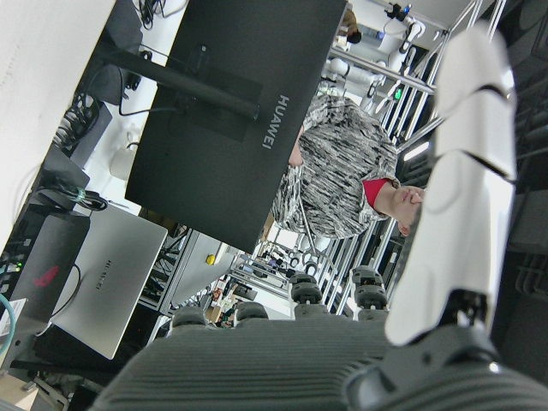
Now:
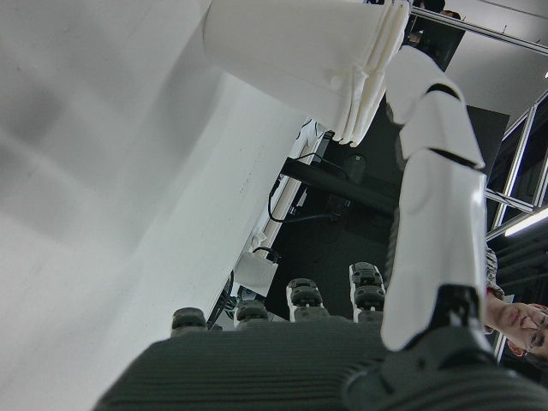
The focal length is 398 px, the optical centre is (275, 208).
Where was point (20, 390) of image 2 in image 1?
out of view
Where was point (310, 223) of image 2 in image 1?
[161, 116]
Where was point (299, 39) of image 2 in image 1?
out of view
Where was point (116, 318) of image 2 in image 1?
out of view
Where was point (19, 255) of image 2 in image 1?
out of view
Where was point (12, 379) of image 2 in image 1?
out of view
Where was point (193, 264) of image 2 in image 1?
out of view
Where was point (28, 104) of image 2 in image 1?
out of view
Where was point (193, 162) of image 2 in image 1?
out of view
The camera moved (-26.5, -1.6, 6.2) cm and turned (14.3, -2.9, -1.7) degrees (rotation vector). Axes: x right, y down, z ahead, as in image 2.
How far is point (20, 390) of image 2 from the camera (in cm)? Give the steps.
Same point in image 1: out of view, so can't triangulate
Estimated depth ≈ 22.1 cm
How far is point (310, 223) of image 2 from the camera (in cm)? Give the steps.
Same point in image 1: (161, 116)
Lens distortion: small
Corrected for the turn = (161, 116) rotated by (-14.3, 2.9, 1.7) degrees = (186, 215)
Parallax in x = 186 − 310 = -124 px
Pixels from centre = 186 − 275 = -89 px
Depth = (focal length × move right − pixels from centre × move ahead) / parallax = (398 × (-26.5) − (-89) × 6.2) / (-124) = (-10547 − (-551.8)) / (-124) = -9995.2 / (-124) = 80.6 cm
